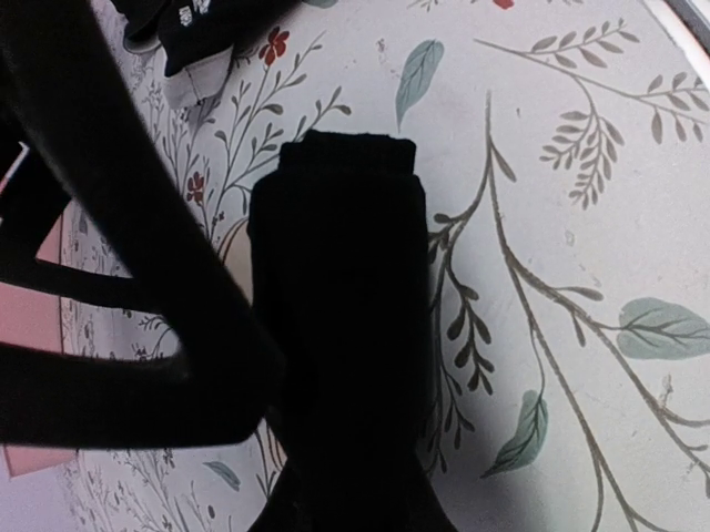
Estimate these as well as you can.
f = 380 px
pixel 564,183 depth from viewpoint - 82 millimeters
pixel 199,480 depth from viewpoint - 159 millimeters
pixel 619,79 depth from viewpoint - 73 millimeters
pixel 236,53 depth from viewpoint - 156 millimeters
